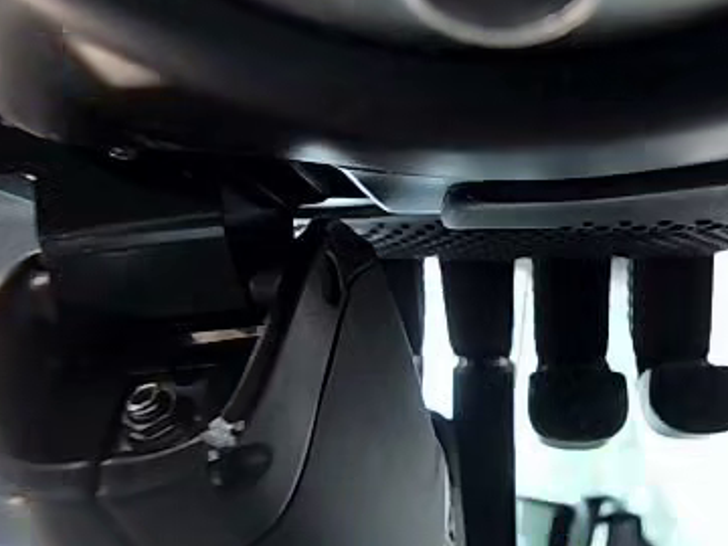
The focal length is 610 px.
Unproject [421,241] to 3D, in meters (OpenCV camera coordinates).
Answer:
(0.009, -0.005, 0.091)

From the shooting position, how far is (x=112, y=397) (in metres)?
0.06

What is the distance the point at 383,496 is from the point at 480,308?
0.07 meters

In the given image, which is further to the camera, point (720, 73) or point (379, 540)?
point (379, 540)

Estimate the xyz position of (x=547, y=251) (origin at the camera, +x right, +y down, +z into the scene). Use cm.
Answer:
(3.1, -0.4, 10.0)

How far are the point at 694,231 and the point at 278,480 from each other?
60 millimetres

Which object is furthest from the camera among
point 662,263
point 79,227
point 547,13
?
point 662,263

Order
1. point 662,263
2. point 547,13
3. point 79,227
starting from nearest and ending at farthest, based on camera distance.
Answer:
point 547,13 < point 79,227 < point 662,263

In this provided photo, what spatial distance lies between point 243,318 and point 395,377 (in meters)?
0.02

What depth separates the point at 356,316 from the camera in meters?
0.07

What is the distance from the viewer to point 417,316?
0.387 ft

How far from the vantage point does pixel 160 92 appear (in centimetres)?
5.0

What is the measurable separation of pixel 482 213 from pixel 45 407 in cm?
4.8

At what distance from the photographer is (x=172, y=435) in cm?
5.4

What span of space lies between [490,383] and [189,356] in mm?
82

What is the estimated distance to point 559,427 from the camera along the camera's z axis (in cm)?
12.5

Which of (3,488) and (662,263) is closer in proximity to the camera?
(3,488)

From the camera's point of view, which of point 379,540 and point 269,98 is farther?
point 379,540

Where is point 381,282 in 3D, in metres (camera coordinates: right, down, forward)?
(0.002, 0.001, 0.077)

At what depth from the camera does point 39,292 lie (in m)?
0.07

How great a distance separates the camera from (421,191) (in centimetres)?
6.6

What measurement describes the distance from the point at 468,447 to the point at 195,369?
0.265 feet

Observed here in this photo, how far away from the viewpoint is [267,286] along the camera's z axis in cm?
6.4
